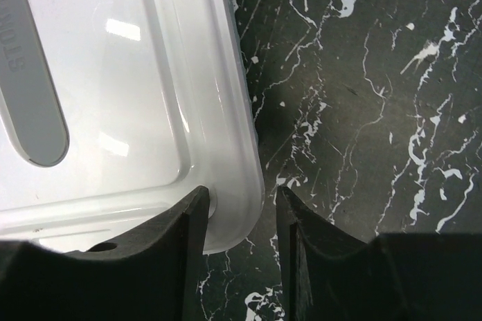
How much farther forward along the gripper's axis is the white lid than the fingertips? Measure in centimeters. Just the number.
5.0
Side of the white lid with respect to the end effector: left or right?
left
